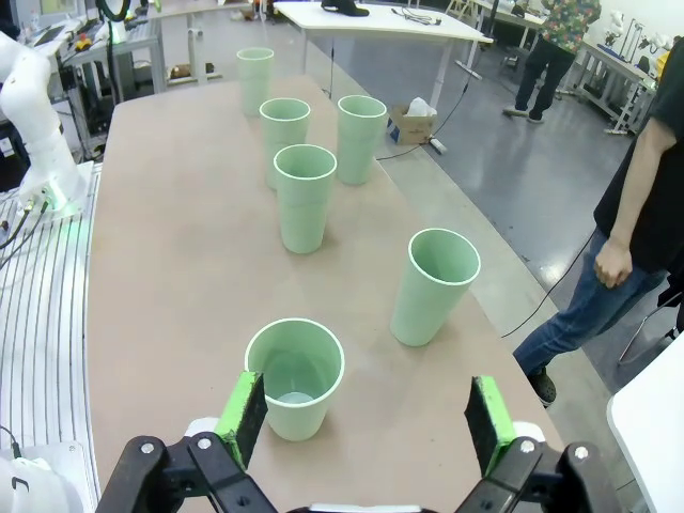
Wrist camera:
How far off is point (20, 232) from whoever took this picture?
29.9 inches
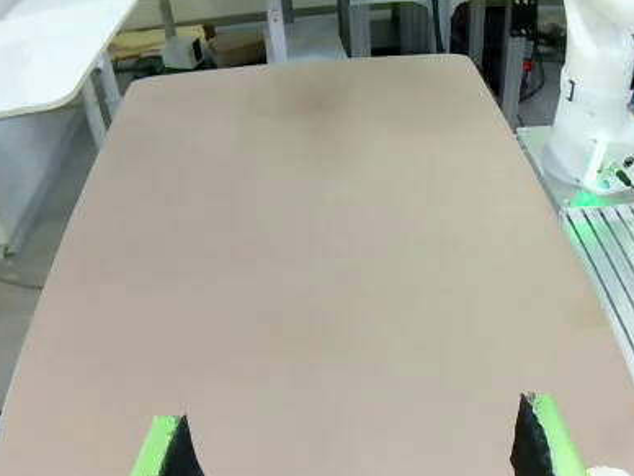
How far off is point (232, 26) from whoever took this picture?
123.1 inches
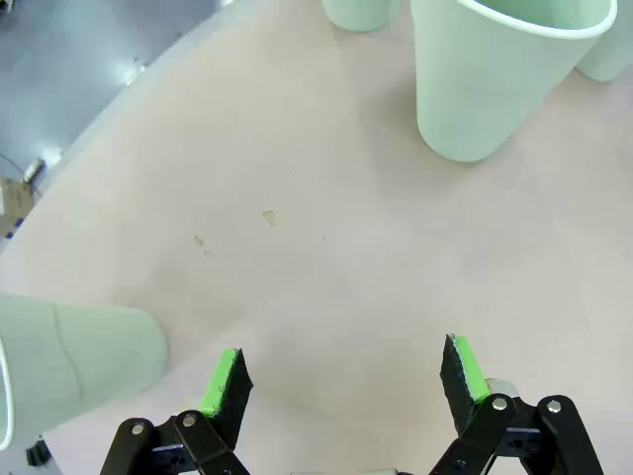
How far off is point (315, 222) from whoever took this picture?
10.0 inches
